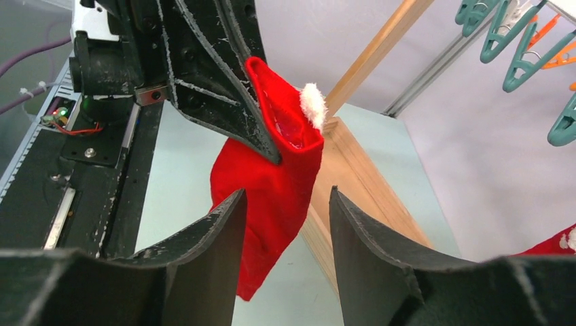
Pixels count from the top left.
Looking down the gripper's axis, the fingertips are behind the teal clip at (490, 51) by 7.7 in.
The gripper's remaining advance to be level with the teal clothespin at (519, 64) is 5.7 in.
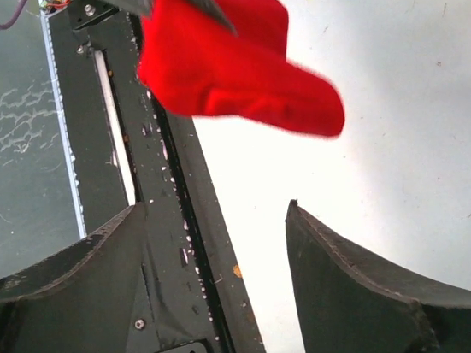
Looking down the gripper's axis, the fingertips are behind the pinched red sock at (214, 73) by 0.4 in.
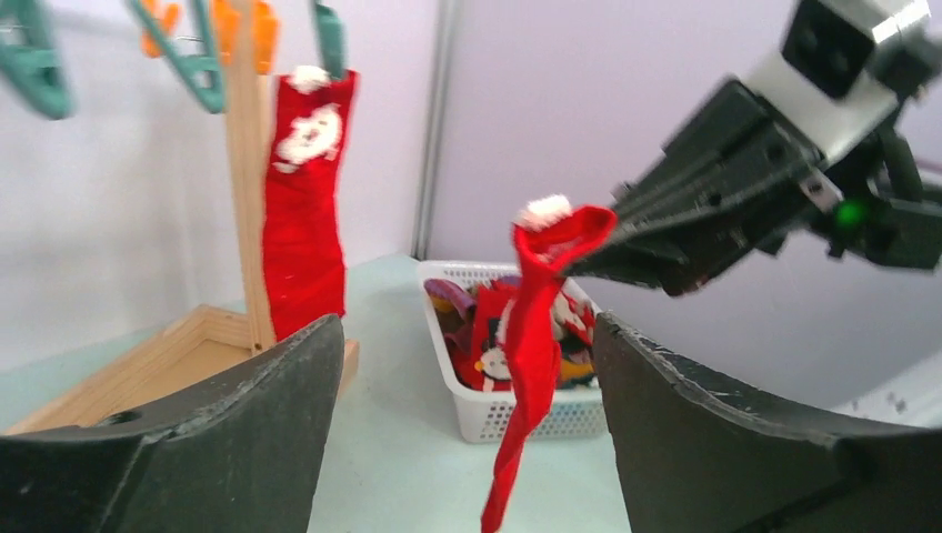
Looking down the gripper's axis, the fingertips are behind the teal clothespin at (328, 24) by 9.4 in.
